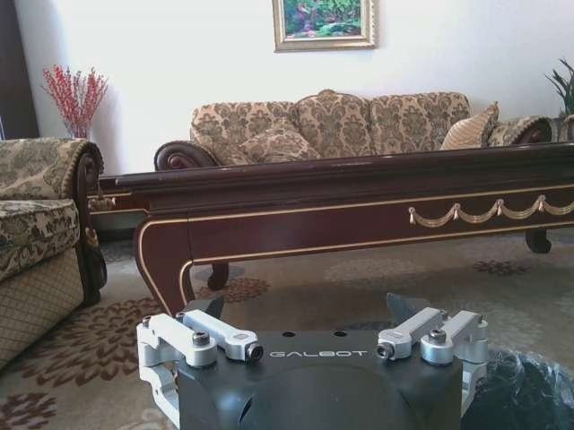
[request] Can you tell if pixel (534, 259) is closer to the camera than pixel (373, 253)?
[reply] yes
[request] What's the camera depth reading for pixel (105, 323) (metres)?
[reply] 1.24 meters
[request] I'd like the distance from the camera to pixel (369, 78). [metres]
[reply] 2.82 meters
[request] I'd like to know which is nearer the camera: pixel (47, 218) or pixel (91, 110).
[reply] pixel (47, 218)
